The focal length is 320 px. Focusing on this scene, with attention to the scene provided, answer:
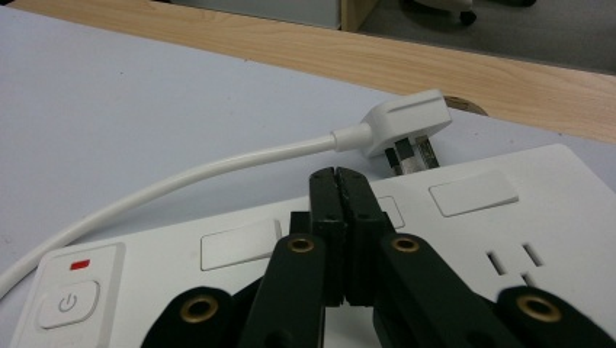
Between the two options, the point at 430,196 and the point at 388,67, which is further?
the point at 388,67

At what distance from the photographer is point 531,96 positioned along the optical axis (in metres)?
0.216

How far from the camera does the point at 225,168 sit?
0.137m

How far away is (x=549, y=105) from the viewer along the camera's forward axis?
20.9 centimetres

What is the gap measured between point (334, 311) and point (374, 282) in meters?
0.015

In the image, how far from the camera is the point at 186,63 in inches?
9.47

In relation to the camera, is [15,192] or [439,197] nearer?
[439,197]

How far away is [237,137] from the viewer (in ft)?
0.608

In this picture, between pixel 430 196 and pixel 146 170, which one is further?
pixel 146 170

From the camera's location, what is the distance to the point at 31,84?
0.241m

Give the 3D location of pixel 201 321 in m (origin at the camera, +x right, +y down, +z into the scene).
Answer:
(-0.018, 0.025, 0.053)

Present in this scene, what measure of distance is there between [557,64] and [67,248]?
1553 millimetres

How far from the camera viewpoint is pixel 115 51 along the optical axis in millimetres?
262

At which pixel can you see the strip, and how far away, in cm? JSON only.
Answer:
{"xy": [509, 239], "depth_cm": 10.6}

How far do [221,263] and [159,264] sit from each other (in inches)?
0.90

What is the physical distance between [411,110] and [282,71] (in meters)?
0.116

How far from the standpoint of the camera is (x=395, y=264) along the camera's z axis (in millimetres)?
62

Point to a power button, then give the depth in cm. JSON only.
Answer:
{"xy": [67, 303], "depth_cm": 10.3}

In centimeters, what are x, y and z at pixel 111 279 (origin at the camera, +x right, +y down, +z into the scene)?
(-6.7, 3.6, 10.7)
